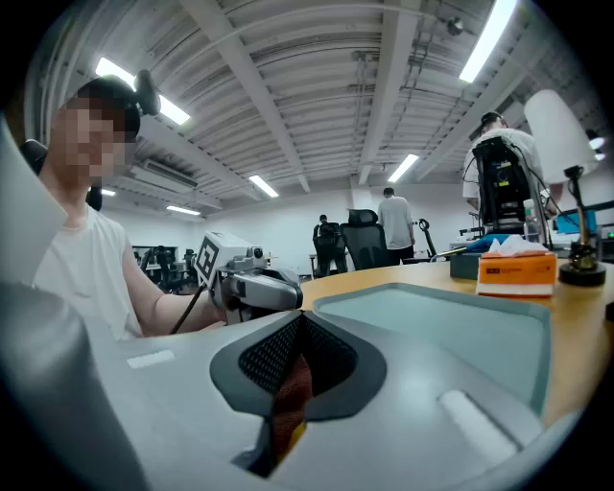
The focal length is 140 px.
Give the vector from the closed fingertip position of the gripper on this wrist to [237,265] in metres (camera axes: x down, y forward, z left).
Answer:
(-0.018, 0.087, 0.088)

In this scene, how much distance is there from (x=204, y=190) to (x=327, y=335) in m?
5.084

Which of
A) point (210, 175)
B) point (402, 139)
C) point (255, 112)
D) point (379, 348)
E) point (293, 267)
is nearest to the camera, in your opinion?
point (379, 348)

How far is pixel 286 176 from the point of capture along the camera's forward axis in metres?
3.704

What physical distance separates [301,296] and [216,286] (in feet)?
0.405

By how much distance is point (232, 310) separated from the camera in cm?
18.2

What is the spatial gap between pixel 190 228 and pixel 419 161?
806.4 cm

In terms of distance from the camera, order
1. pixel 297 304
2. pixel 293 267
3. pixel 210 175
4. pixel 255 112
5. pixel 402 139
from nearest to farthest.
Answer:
pixel 297 304 < pixel 255 112 < pixel 402 139 < pixel 210 175 < pixel 293 267

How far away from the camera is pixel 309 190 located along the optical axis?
4323 mm

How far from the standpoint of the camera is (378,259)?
1196 mm

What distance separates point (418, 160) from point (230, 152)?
184.43 inches

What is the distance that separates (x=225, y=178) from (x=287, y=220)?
6.887 feet

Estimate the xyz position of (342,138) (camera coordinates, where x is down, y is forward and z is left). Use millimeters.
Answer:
(-2047, 2512, -771)

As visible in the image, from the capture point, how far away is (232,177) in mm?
3223

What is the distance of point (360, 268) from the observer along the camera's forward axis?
1.127 m

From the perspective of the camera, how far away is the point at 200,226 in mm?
4833

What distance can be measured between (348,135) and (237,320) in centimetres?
327.6

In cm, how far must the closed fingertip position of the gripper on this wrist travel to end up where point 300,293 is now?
3.3

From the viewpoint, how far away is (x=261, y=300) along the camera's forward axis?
0.148 m

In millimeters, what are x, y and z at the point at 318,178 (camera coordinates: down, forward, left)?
(-1881, 4217, -411)

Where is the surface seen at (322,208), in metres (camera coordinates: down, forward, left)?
(-0.972, 4.337, -0.556)

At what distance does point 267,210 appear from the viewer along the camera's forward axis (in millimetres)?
4541

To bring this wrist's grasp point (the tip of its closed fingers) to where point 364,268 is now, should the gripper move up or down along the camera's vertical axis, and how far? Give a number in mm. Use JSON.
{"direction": "down", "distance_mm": 175}

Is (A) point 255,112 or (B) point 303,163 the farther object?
(B) point 303,163

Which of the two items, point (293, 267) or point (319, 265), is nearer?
point (319, 265)

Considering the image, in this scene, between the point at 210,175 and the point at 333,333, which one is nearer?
the point at 333,333

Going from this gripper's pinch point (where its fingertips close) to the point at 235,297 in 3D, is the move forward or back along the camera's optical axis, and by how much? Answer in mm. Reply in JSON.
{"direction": "forward", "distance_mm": 68}
